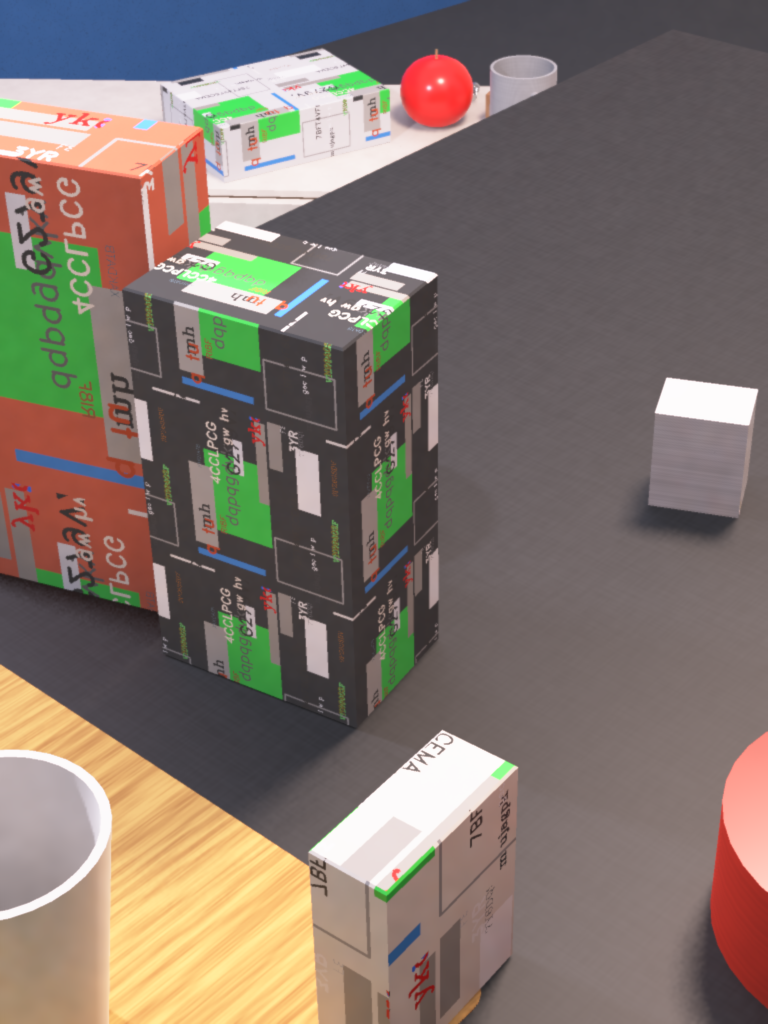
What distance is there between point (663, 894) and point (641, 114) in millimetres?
722

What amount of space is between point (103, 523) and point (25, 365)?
76mm

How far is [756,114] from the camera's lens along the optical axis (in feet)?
3.976

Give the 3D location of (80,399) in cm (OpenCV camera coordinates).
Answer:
(-12.2, -4.5, 71.4)

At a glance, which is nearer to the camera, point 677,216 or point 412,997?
point 412,997

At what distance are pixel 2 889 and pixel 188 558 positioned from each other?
171mm

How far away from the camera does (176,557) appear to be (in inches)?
27.69

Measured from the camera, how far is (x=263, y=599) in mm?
689

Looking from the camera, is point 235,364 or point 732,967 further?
point 235,364

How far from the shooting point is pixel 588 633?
0.746 metres

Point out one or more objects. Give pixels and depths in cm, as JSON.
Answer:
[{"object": "box", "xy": [417, 890], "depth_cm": 52.5}]

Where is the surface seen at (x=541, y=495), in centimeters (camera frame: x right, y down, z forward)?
(7.4, -0.8, 83.2)

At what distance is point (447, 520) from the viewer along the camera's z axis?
2.680 ft

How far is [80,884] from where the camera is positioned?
507 mm

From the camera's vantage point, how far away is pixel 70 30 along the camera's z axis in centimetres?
341.4

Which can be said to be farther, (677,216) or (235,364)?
(677,216)

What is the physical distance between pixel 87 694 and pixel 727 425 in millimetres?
302

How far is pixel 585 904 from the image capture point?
2.036 feet
